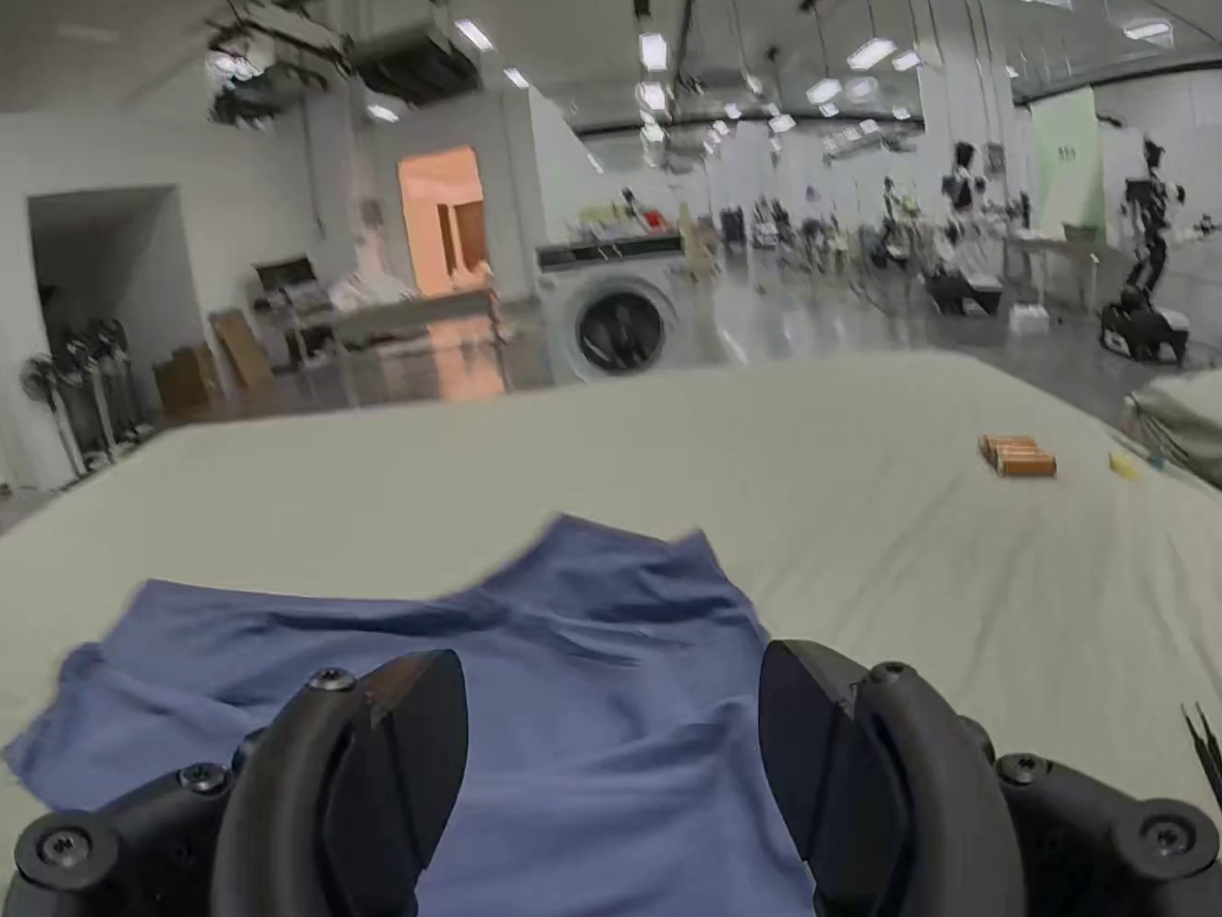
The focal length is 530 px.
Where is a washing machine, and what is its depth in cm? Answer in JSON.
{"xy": [617, 303], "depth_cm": 211.9}
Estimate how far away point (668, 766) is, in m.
0.25
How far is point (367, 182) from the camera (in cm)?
620.8
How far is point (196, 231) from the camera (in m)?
4.20
